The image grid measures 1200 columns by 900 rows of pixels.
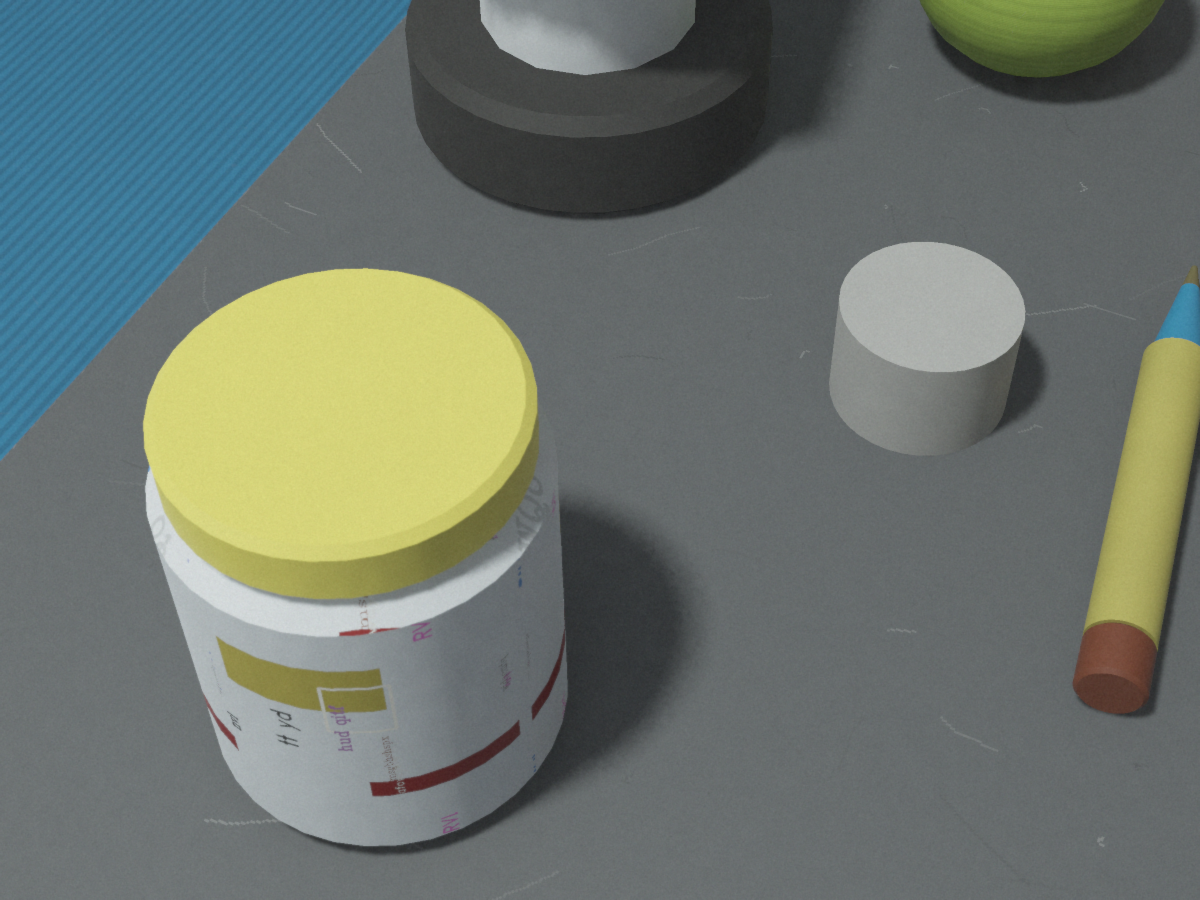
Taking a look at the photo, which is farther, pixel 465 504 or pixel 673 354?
pixel 673 354

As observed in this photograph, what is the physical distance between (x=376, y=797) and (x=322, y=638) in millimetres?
56

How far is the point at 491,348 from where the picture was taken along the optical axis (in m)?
0.35

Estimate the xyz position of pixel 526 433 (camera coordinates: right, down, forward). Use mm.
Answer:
(-13, -3, 336)

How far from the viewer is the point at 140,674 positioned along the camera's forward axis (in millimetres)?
424

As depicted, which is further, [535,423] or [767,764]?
[767,764]

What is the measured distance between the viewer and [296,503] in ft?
1.06

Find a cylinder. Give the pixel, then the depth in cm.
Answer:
[925, 347], 44.6 cm

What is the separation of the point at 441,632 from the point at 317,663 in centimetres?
2.3

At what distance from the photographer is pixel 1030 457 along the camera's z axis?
46.3 centimetres

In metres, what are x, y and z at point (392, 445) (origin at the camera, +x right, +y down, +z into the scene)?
(-0.037, -0.001, 0.333)

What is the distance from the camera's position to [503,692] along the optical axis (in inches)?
14.38

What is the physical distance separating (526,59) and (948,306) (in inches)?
5.54

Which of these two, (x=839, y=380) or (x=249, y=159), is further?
(x=249, y=159)

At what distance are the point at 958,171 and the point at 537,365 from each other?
14.2 cm

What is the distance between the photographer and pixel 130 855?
39.4cm

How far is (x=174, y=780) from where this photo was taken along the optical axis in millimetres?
406

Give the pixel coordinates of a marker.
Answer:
[1144,517]

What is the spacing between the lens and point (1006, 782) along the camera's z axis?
0.40 meters
